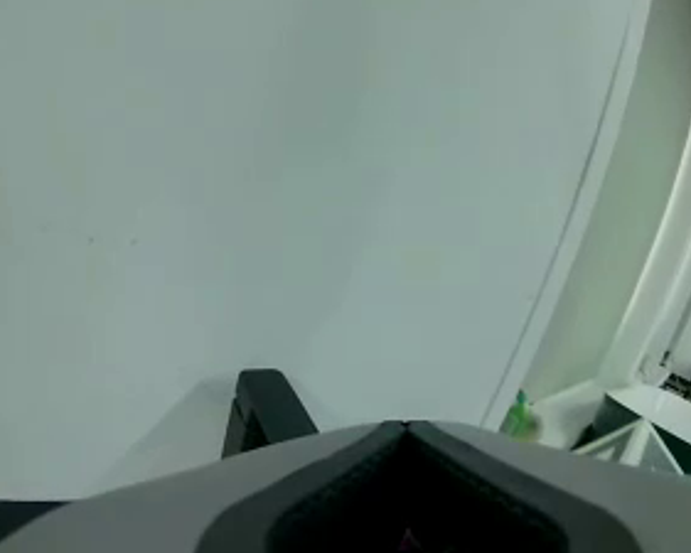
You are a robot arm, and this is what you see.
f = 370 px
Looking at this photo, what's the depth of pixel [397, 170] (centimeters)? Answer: Approx. 38.7 cm
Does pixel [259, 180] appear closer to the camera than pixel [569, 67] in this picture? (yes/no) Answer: Yes
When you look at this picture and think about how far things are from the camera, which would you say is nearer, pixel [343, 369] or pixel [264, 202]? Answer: Pixel [264, 202]
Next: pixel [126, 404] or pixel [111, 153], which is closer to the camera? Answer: Pixel [111, 153]
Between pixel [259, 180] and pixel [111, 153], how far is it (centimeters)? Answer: Approx. 12.1 cm
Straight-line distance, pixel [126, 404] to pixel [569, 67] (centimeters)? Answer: Approx. 73.4 cm
